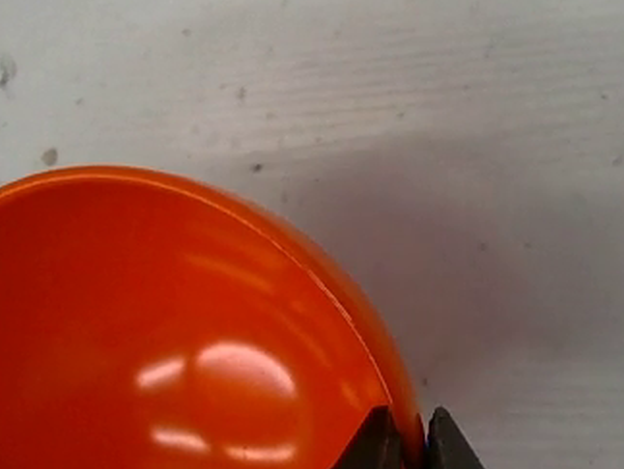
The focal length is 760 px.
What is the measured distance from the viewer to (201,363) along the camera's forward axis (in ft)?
0.611

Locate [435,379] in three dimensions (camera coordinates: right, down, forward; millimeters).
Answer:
(33, 39, 202)

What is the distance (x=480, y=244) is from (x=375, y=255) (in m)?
0.029

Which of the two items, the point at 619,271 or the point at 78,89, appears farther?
the point at 78,89

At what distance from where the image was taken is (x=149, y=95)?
0.225 m

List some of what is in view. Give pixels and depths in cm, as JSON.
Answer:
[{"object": "orange bowl", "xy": [134, 363], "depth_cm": 18.5}]

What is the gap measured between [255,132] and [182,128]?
23mm

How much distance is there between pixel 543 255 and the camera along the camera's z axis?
7.24 inches

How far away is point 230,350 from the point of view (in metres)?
0.184

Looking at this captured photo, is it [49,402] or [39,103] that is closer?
[49,402]

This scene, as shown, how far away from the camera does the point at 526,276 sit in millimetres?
187

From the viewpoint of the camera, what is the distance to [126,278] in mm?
174

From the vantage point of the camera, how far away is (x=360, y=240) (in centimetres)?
20.5

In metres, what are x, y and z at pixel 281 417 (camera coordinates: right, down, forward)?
(-0.007, 0.045, 0.185)

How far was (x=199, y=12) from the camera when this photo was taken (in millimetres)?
214

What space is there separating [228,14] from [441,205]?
0.247ft

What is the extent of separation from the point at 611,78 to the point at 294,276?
3.35 inches

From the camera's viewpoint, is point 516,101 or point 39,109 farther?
point 39,109
